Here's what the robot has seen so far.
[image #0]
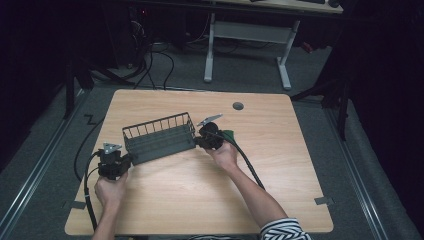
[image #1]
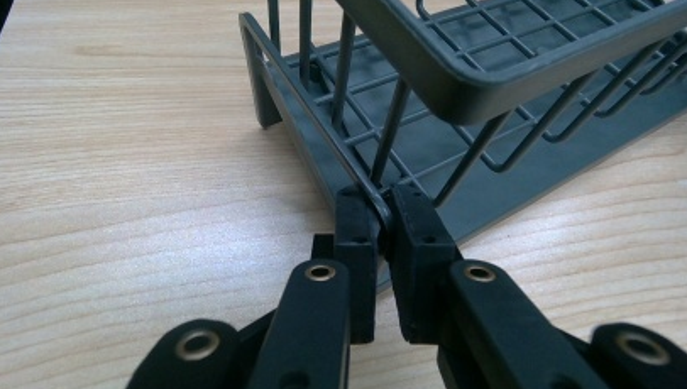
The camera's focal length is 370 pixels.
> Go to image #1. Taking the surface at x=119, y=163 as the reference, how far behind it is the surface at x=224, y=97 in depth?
0.025 m
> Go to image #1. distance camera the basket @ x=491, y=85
0.056 m
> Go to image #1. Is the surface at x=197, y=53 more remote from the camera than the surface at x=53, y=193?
yes
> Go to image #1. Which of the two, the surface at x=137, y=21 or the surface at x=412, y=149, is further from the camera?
the surface at x=137, y=21
